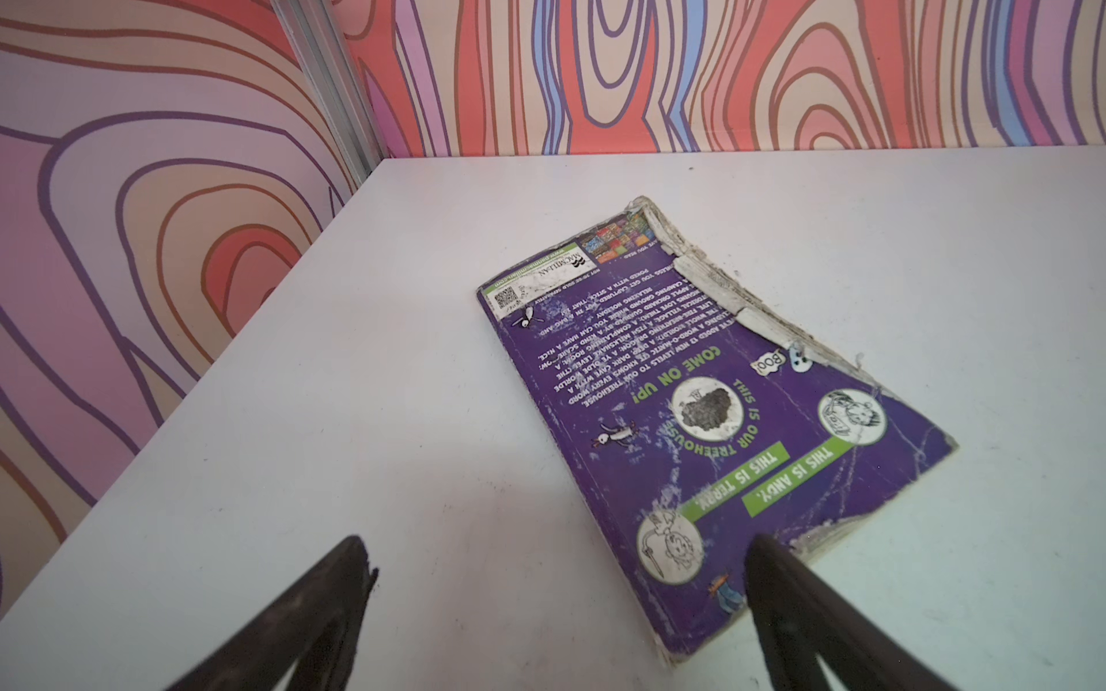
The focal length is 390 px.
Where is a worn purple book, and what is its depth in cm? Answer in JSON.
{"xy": [723, 433], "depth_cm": 16.2}
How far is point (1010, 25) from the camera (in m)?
0.31
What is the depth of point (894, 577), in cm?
14.8
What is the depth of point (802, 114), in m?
0.37
